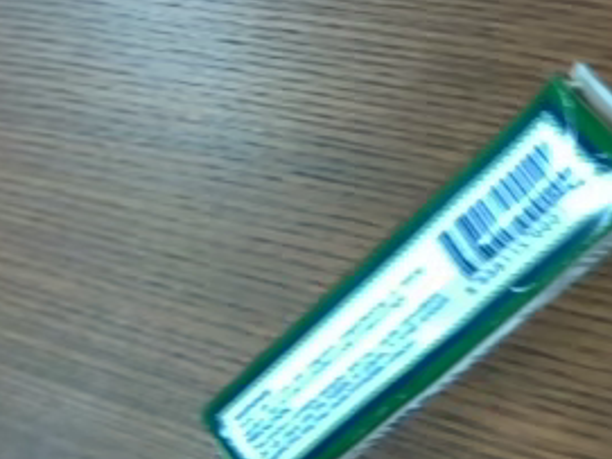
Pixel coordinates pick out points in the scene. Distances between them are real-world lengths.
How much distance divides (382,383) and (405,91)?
0.061 meters

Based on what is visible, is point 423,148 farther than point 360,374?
Yes

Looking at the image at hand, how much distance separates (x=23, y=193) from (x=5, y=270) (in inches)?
0.90

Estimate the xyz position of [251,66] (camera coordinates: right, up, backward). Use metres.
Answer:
(-0.012, 0.036, -0.164)

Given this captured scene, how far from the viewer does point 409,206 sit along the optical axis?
0.155 meters

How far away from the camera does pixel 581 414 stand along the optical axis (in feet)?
0.484

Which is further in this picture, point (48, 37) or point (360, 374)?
point (48, 37)

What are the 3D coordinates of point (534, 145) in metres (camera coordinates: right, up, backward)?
(0.035, 0.013, -0.110)

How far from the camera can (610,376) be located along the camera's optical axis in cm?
14.4

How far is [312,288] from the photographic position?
0.167 meters

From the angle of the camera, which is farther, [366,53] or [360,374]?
[366,53]

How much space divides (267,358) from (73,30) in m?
0.098

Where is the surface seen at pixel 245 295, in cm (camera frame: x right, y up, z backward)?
(-1.4, -1.6, -17.4)

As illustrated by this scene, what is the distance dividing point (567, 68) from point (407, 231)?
0.158 ft

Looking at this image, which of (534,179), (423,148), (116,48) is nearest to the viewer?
(534,179)

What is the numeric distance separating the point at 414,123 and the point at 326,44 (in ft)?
0.084

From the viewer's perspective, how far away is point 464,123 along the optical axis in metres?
0.148

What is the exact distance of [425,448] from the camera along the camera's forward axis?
162mm

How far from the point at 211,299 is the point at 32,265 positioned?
54mm

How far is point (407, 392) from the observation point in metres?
0.125

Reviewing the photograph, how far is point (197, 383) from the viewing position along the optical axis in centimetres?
18.4

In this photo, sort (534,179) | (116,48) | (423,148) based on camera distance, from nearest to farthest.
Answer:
(534,179), (423,148), (116,48)

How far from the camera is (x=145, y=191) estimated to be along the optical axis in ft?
0.591
